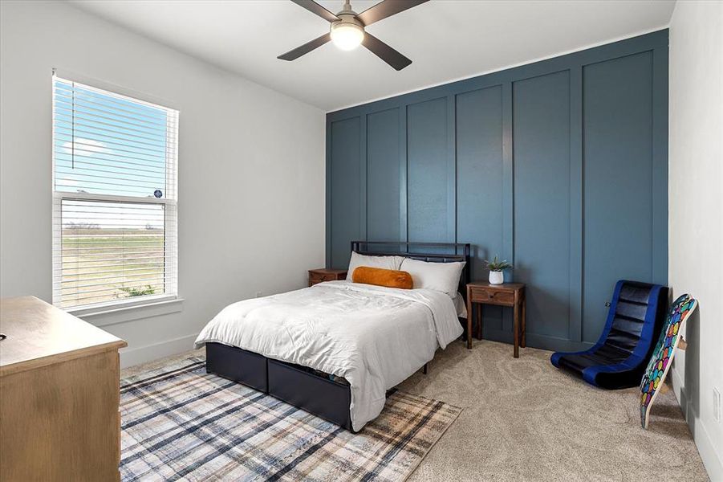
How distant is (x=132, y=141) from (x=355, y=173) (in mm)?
2654

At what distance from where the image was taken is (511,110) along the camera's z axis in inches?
153

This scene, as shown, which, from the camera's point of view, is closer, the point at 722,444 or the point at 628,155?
the point at 722,444

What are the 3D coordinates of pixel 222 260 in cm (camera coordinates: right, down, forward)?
(-148, 21, 396)

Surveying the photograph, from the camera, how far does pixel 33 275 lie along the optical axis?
105 inches

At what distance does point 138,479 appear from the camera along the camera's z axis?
1.81 meters

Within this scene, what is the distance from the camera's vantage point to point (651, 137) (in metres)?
3.21

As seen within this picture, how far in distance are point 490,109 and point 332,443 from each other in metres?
3.54

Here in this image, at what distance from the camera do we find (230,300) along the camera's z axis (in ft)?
13.3

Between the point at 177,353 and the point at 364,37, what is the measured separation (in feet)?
10.5

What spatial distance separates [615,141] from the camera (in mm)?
3367

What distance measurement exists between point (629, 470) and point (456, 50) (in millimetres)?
3407

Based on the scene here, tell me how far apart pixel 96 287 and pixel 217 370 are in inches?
47.2

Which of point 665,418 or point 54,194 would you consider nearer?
point 665,418

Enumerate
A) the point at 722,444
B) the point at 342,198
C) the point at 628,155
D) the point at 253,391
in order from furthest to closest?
the point at 342,198 > the point at 628,155 > the point at 253,391 > the point at 722,444

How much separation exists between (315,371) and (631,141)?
10.9 ft

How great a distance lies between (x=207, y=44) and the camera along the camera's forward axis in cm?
339

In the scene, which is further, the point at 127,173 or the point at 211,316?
the point at 211,316

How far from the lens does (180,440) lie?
7.00 feet

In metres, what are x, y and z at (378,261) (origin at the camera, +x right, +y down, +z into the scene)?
(0.20, 0.24, 4.37)

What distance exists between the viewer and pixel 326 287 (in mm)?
3904

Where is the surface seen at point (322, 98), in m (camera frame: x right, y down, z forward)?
(-0.50, -1.84, 4.80)

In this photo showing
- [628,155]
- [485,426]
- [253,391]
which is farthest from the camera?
[628,155]
